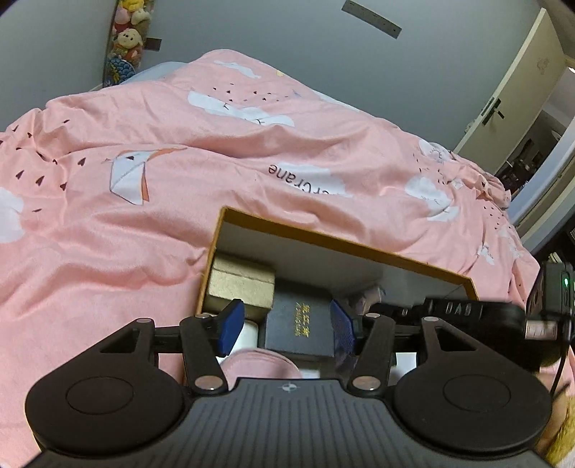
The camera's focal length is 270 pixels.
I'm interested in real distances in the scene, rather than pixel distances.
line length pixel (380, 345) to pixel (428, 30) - 2.06 m
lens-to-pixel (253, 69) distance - 0.76 m
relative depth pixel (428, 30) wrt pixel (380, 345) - 1.13 m
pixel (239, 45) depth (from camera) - 1.38 m
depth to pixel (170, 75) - 0.53 m
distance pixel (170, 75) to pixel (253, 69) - 0.33 m
